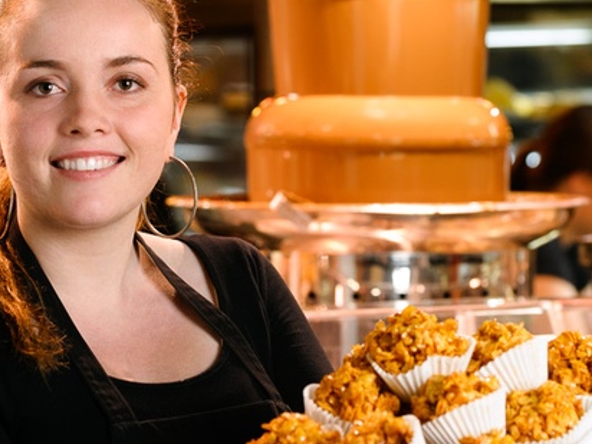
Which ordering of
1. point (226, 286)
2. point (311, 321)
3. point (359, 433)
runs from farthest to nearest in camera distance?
point (311, 321) → point (226, 286) → point (359, 433)

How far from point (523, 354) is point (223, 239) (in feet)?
1.44

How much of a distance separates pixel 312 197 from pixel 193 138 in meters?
4.06

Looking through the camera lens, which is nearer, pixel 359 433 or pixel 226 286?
pixel 359 433

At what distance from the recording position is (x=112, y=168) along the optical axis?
1.65 meters

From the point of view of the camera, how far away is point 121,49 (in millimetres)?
1679

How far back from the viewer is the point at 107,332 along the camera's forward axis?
1755 millimetres

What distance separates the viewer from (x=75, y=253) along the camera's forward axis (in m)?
1.74

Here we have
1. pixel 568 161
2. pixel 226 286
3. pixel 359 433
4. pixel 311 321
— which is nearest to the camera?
pixel 359 433

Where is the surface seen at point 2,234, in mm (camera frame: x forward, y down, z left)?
(1774, 15, 332)

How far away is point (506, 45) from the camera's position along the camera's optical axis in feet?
28.3

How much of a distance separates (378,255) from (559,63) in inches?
248

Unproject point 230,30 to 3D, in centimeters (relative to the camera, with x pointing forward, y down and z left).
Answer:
(637, -78, 26)

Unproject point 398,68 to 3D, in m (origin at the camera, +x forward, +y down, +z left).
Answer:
(2.68, -0.27, -0.18)

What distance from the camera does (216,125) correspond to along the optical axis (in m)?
6.58

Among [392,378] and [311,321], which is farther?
[311,321]

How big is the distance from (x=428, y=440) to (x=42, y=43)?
0.58 meters

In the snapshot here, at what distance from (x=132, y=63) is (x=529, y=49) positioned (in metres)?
7.17

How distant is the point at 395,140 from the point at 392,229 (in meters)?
0.18

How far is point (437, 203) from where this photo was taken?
8.61 feet

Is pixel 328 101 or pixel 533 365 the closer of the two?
pixel 533 365

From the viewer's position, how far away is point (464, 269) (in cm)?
265

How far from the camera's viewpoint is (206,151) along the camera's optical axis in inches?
263
